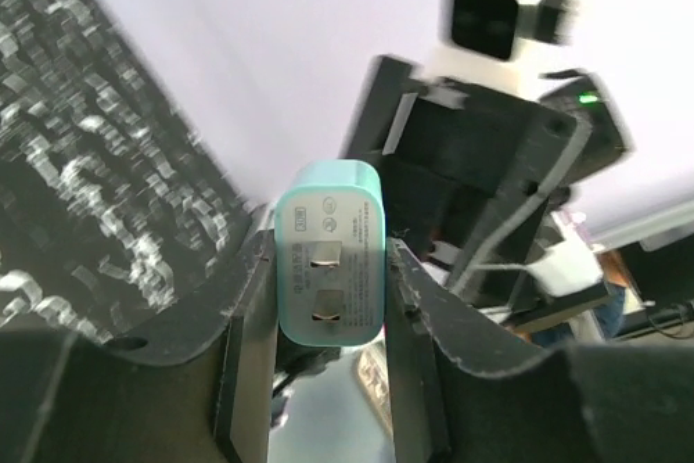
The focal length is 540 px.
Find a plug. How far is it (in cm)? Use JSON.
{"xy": [330, 230], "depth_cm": 13.0}
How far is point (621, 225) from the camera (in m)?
0.877
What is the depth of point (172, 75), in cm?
79.4
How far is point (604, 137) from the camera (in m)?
0.325
